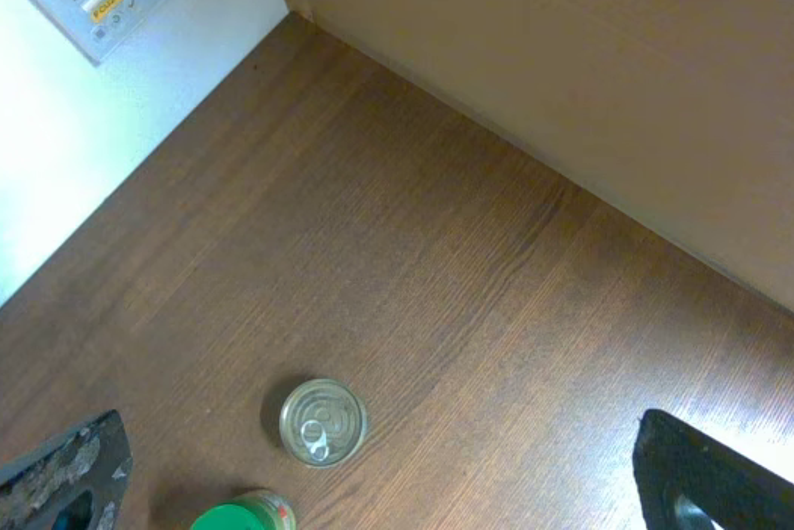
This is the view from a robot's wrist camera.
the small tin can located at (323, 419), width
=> 7.6 cm
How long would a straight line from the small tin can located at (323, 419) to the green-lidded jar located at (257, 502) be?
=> 8.4 cm
